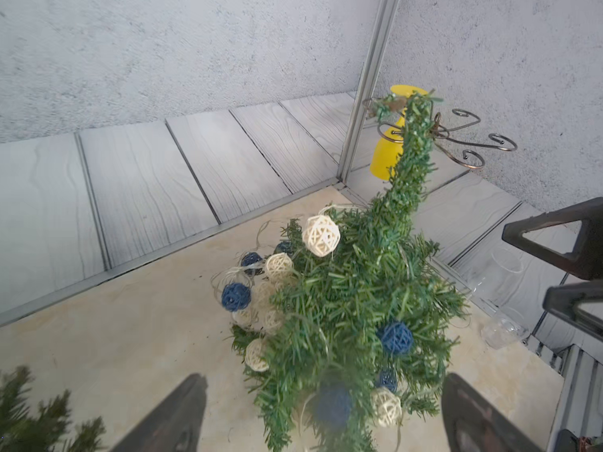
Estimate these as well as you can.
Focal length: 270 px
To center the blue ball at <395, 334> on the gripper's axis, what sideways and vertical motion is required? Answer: right 6.2 cm, down 7.5 cm
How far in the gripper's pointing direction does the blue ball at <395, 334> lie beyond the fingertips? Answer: 8.7 cm
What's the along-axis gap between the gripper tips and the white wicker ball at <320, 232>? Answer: 11.6 cm
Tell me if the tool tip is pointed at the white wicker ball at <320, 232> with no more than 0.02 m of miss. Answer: yes
